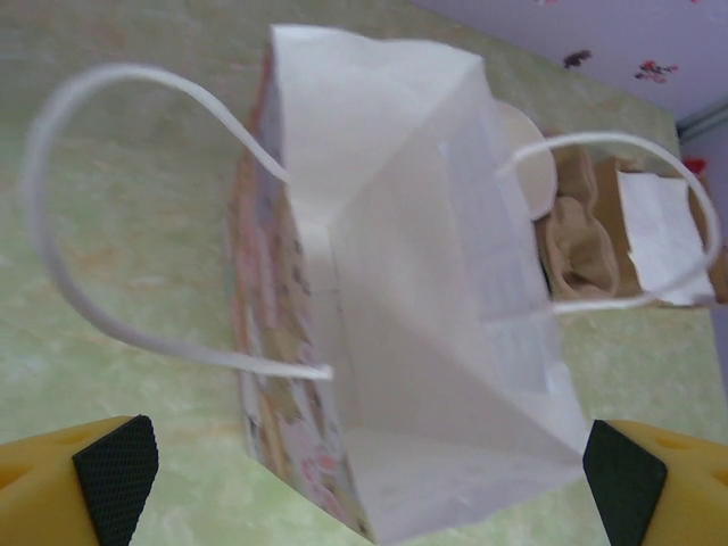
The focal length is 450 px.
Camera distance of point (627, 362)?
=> 60.5 cm
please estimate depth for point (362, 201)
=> 39.1 cm
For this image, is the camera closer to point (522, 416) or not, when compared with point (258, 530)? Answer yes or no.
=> yes
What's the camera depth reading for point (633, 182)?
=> 65.2 cm
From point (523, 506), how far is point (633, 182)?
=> 47.8 cm
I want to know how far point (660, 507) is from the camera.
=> 7.1 cm
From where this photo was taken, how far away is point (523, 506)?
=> 48.5 cm
